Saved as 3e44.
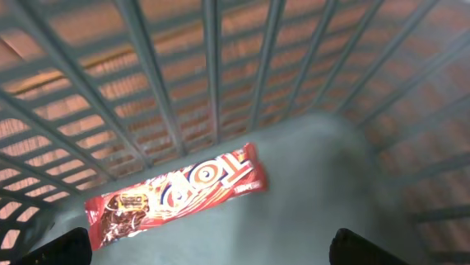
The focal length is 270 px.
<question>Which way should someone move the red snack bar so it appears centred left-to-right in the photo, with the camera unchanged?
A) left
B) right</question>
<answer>B</answer>
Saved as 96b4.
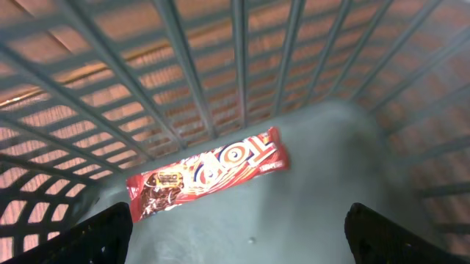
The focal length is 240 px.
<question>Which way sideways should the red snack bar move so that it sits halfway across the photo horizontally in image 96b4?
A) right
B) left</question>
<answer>A</answer>
